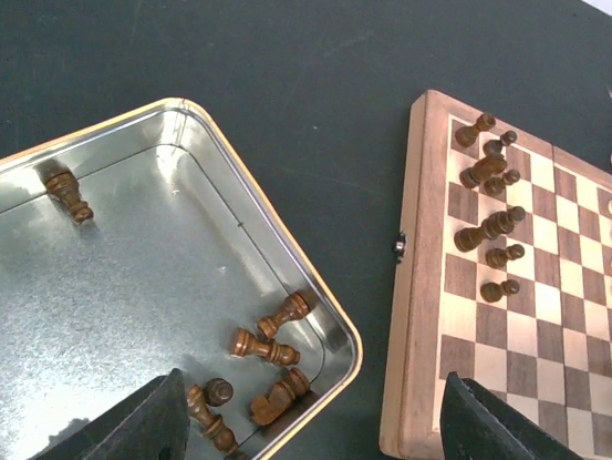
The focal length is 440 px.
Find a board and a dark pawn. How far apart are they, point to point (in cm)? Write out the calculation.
Board: pixel (545, 347), depth ≈ 33.5 cm
Dark pawn: pixel (493, 292), depth ≈ 31.8 cm
Offset in the image plane ≈ 6.6 cm
Depth offset = 33.5 − 31.8 = 1.7 cm
Distance = √(offset in the image plane² + depth offset²) = √(6.6² + 1.7²) = 6.8 cm
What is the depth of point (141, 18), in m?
0.305
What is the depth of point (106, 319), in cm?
24.1
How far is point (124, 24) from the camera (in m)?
0.298
